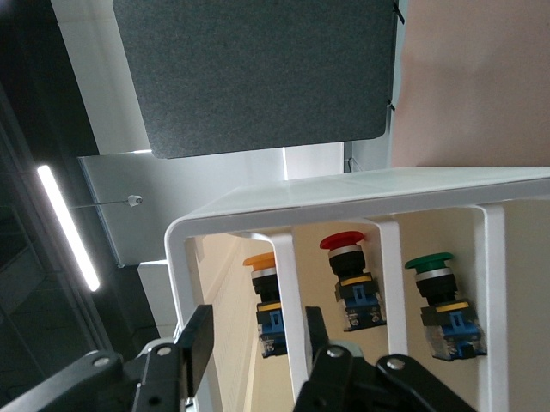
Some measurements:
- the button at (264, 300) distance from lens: 25.8 cm.
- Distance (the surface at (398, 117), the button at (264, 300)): 46.4 cm.
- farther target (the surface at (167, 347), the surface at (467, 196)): The surface at (467, 196).
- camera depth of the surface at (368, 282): 26.1 cm.
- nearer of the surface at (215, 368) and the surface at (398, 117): The surface at (215, 368).
